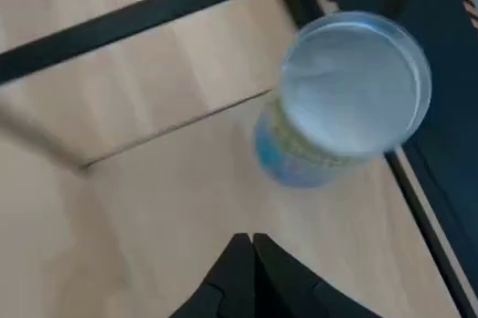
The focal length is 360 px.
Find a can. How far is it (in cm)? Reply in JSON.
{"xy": [345, 109], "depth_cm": 15.9}
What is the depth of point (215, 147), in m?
0.255
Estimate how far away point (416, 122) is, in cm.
15.8
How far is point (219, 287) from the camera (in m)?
0.069
